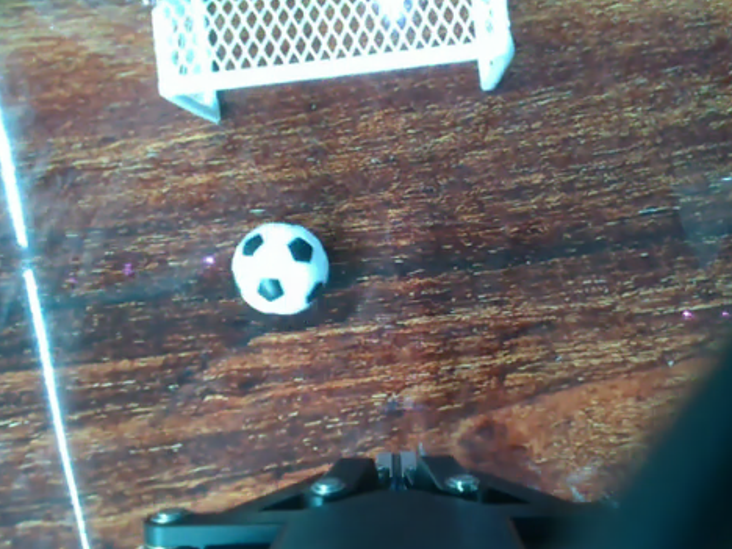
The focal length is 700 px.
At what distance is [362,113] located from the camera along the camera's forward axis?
0.937 ft

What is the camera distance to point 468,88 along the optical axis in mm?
283

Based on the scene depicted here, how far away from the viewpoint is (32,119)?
0.292m

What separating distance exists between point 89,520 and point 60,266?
10.5 centimetres

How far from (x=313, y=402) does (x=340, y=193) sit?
0.087 meters

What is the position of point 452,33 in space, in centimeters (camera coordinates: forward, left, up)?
(27.9, -3.4, 9.6)

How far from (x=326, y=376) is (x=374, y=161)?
0.295 feet

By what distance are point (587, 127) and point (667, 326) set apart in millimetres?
87

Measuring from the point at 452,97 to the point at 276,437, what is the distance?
0.513 feet

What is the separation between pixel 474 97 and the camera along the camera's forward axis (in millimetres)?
283

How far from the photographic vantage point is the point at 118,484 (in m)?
0.298

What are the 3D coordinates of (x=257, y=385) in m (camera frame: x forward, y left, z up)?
(0.294, 0.044, -0.046)

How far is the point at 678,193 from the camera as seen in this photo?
280 mm

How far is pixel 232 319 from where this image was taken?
29.3 cm

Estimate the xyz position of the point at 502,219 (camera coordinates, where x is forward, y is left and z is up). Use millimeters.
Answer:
(285, -56, 22)

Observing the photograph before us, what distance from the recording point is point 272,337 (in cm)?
29.2

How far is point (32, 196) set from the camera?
29.3cm

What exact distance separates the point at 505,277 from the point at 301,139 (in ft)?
0.329
